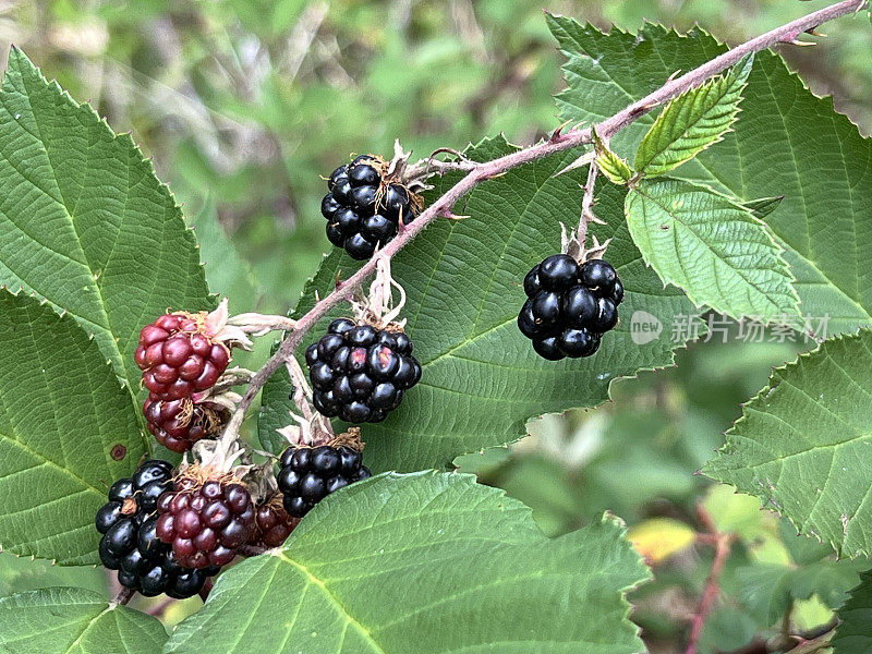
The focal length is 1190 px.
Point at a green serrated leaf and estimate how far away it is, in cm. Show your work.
Position in the image: (487, 309)
Opposite edges: (262, 426), (621, 214)
Span in the image = sqrt((621 - 262)^2 + (426 - 214)^2) = 417 px
True span ≈ 8.1 cm
Depth = focal length * true span / span in the image = 1190 * 8.1 / 417 = 23.1 cm
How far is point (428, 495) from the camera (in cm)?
20.5
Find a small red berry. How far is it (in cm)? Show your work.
Position in the image: (205, 520)
Opposite edges: (156, 528), (254, 512)
Span in the image = sqrt((254 - 156)^2 + (528 - 512)^2) = 99 px
True span ≈ 1.7 cm
Depth = focal length * true span / span in the image = 1190 * 1.7 / 99 = 20.4 cm
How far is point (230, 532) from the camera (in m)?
0.208
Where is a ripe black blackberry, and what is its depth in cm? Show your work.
Position in the image: (142, 537)
Opposite edges: (124, 477), (161, 592)
Span in the image = sqrt((161 - 124)^2 + (592 - 477)^2) = 121 px
True span ≈ 2.2 cm
Depth = focal length * true span / span in the image = 1190 * 2.2 / 121 = 21.6 cm
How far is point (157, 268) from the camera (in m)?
0.237
